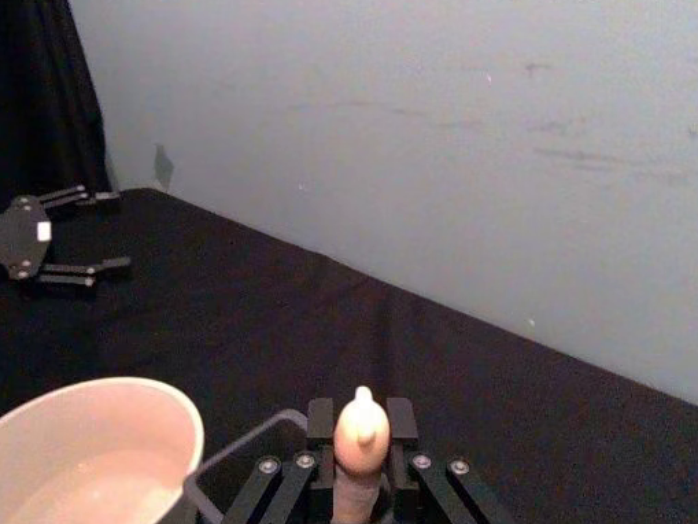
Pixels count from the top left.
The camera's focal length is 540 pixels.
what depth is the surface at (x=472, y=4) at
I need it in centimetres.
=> 39
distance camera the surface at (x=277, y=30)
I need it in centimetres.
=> 55
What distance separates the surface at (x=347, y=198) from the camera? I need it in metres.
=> 0.57
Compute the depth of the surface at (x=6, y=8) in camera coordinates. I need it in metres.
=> 0.85
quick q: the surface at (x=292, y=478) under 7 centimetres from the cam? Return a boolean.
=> False
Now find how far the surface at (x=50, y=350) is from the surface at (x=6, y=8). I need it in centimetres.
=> 68
